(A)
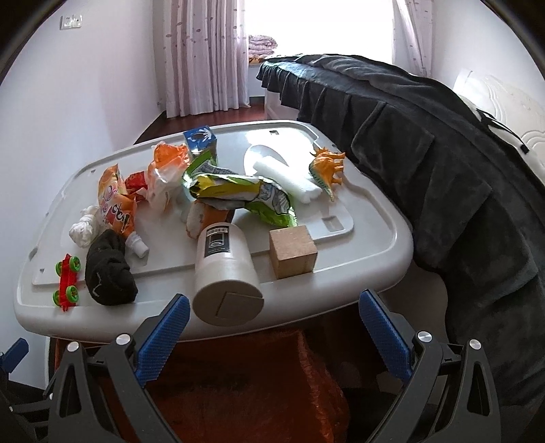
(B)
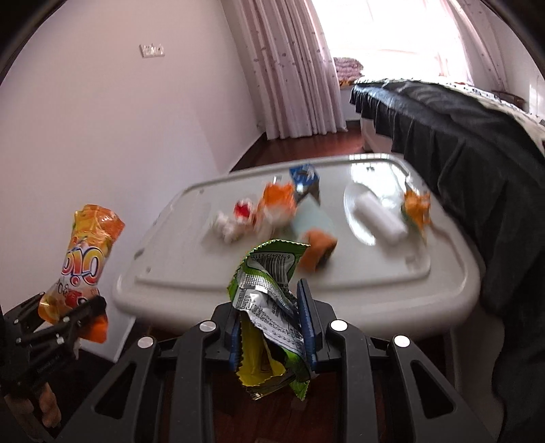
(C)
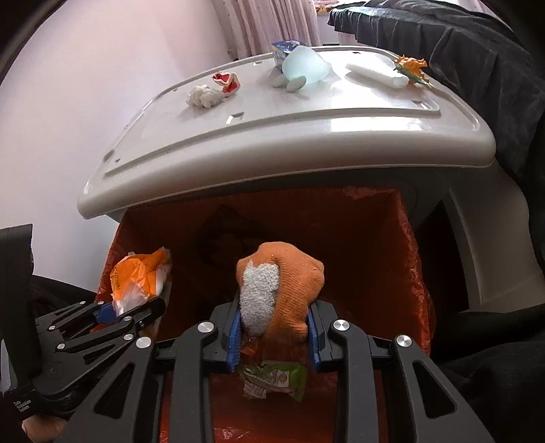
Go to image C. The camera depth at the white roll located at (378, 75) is 8.1 inches.
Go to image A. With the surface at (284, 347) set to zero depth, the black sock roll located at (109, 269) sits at -2.9 inches.
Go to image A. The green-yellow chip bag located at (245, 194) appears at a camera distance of 8.2 inches.
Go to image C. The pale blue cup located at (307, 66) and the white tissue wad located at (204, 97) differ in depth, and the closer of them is the pale blue cup.
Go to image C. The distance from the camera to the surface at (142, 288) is 5.5 inches.
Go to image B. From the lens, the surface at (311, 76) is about 62.0 inches away.
